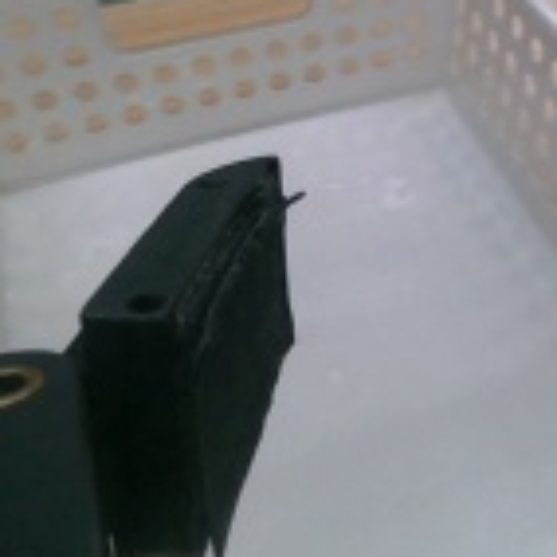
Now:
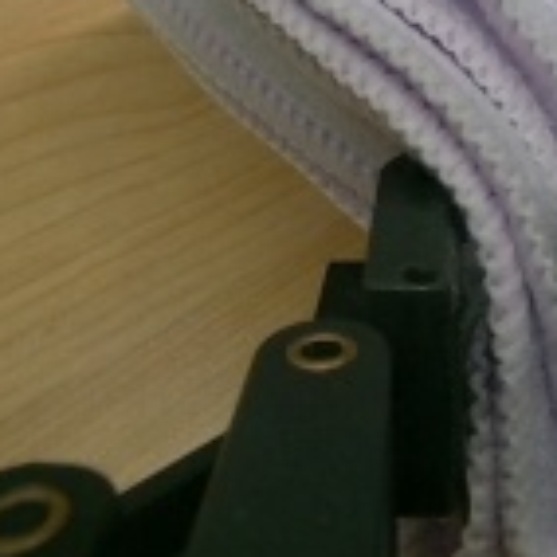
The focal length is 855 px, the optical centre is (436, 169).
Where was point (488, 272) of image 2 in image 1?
out of view
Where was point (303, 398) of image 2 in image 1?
on the gripper
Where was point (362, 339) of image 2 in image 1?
on the gripper
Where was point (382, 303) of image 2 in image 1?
on the gripper
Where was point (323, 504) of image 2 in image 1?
on the gripper
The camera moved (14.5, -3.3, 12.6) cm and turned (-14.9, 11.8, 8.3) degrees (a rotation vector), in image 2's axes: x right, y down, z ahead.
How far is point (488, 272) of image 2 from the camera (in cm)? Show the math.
Match in image 1: out of view, so can't triangulate
Depth: about 8.8 cm
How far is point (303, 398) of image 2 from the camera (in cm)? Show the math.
Match in image 1: it moves with the camera, so can't triangulate
Depth: about 6.4 cm
